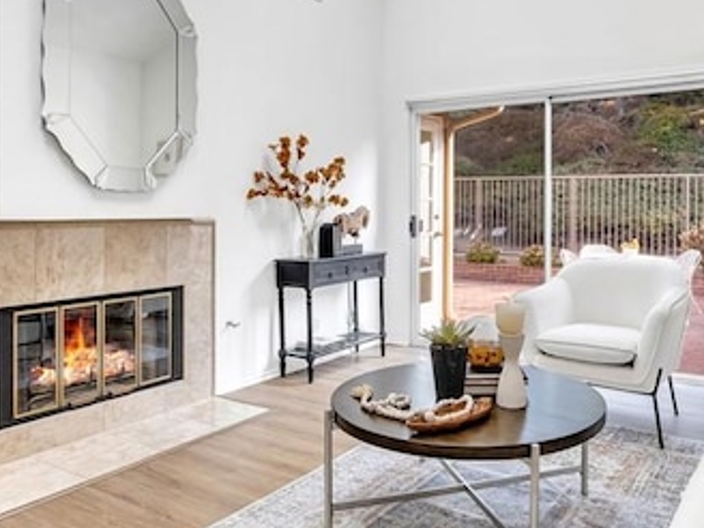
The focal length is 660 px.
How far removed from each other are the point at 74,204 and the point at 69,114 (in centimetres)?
40

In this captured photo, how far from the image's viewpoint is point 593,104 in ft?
14.0

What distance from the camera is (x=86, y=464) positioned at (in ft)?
10.1

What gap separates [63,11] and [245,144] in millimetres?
1419

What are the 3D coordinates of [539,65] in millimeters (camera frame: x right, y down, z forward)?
(1308, -1382, 4365)

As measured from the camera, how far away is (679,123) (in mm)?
3927

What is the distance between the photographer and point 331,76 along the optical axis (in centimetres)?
478

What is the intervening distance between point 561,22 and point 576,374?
245cm

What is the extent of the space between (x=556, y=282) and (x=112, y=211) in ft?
7.76

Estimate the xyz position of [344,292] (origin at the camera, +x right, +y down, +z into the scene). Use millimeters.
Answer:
(-37, 205, 5003)

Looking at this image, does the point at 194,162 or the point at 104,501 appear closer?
the point at 104,501

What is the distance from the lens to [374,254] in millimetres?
4779

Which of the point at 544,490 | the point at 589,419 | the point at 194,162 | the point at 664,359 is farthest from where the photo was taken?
the point at 194,162

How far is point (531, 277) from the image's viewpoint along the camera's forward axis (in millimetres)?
4700

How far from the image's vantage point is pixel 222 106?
13.3 feet

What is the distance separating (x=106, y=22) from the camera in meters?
3.20

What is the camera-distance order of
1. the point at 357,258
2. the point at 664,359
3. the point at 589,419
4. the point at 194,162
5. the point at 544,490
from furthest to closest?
the point at 357,258, the point at 194,162, the point at 664,359, the point at 544,490, the point at 589,419

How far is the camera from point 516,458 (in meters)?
1.91

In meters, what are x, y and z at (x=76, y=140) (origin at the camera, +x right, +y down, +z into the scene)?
(-1.23, -0.57, 3.12)

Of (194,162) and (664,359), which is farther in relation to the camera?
(194,162)

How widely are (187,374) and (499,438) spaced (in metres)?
2.36

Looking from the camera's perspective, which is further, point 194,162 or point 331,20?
point 331,20

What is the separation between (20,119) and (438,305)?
3.36 metres
